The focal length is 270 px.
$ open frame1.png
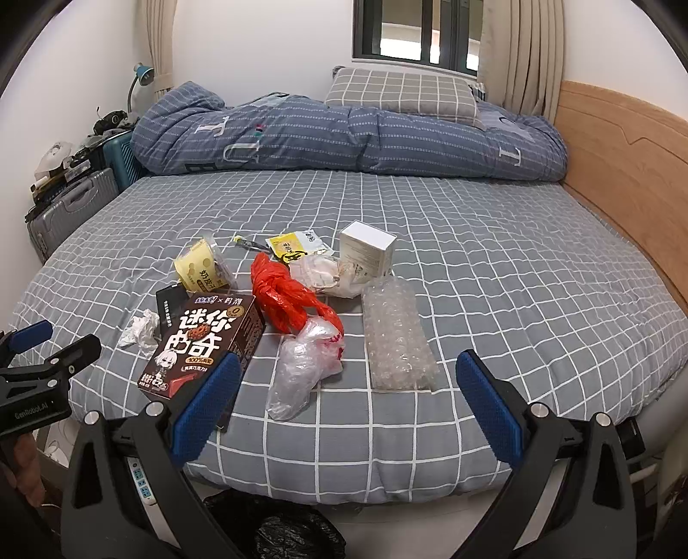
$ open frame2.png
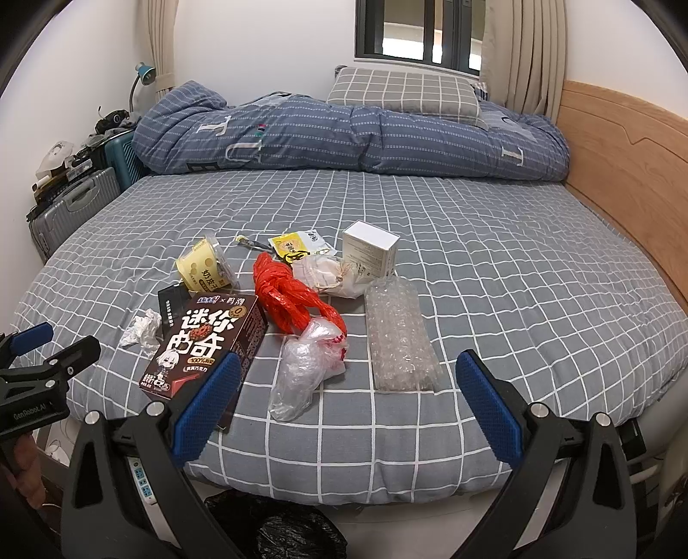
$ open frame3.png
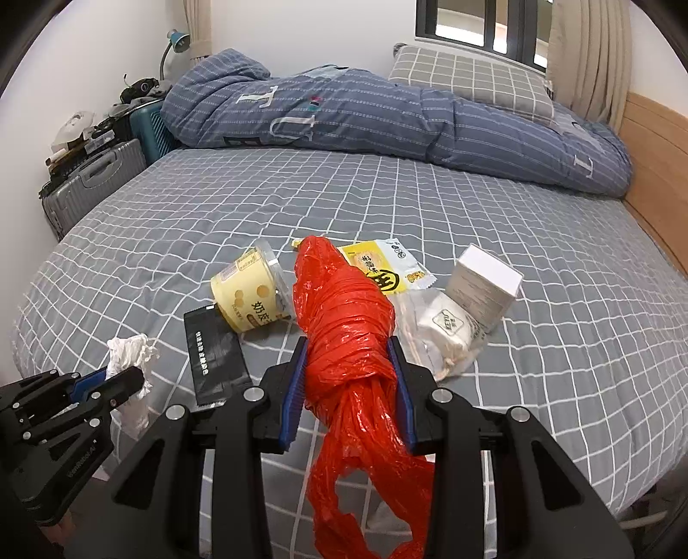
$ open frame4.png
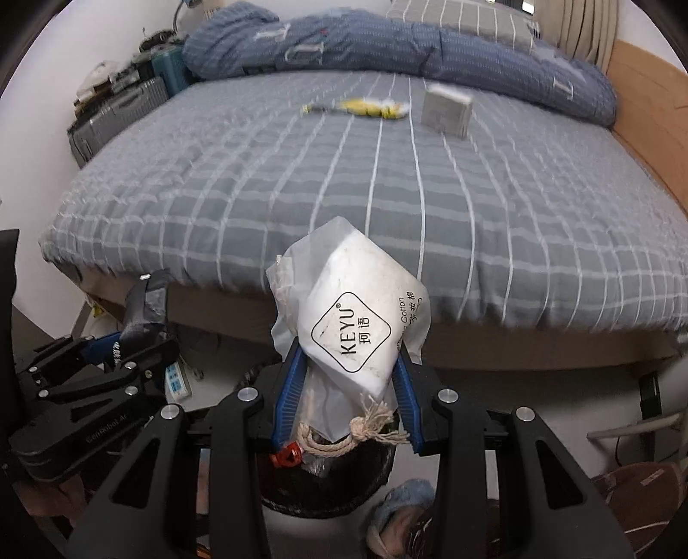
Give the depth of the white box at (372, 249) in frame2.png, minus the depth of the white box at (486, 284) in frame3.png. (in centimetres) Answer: 11.0 cm
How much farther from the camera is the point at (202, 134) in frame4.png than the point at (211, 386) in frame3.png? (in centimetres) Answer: 17.9 cm
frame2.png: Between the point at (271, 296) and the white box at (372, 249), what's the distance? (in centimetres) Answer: about 14.6 cm
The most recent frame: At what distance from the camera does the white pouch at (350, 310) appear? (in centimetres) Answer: about 10.2 cm
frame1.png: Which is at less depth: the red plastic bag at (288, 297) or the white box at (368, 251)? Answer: the red plastic bag
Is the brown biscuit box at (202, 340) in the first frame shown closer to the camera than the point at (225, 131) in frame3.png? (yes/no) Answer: yes
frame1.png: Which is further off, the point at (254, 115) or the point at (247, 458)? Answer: the point at (254, 115)
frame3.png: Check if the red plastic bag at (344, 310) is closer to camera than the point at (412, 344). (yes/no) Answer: yes
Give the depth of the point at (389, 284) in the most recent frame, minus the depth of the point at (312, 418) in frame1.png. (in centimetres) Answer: -10.9 cm
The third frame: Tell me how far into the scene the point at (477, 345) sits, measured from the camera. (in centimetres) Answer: about 22.7 cm
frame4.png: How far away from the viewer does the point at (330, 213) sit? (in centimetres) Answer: about 23.6 cm
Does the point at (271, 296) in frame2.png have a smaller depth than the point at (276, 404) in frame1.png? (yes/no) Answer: no
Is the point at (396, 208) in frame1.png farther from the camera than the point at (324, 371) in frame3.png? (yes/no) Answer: yes
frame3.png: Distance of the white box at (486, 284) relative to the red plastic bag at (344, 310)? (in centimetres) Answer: about 18.5 cm
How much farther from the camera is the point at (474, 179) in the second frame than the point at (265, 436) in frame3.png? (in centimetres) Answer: 81.7 cm
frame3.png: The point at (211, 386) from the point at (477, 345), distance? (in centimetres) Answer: about 25.6 cm
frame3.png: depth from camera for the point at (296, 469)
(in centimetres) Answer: about 16.6 cm
